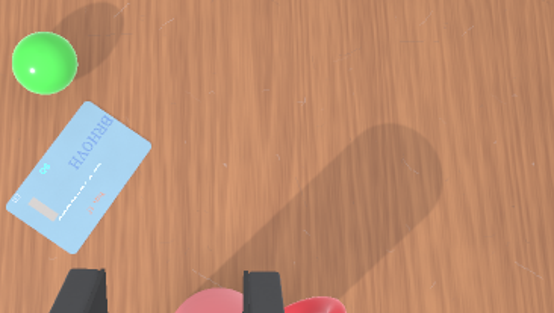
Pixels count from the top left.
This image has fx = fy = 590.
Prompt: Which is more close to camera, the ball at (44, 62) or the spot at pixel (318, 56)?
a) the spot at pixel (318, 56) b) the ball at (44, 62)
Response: b

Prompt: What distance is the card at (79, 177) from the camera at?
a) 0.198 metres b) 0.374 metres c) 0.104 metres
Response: b

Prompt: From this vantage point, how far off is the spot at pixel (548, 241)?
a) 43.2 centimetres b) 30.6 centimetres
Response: a

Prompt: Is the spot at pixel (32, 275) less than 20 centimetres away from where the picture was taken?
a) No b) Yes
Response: a

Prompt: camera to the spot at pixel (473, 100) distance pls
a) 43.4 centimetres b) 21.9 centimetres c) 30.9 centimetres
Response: a

